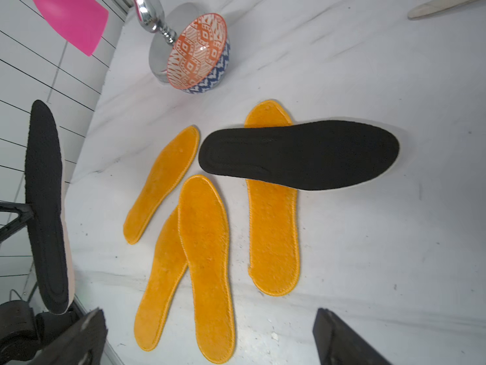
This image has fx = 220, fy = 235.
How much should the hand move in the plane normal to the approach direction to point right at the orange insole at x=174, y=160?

6.9 centimeters to the left, 3.5 centimeters down

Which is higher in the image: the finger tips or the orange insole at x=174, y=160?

The orange insole at x=174, y=160

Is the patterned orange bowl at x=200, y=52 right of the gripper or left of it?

Left

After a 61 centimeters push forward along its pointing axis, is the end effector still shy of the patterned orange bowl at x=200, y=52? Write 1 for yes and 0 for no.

0

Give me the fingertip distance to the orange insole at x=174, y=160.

About 32.9 centimeters

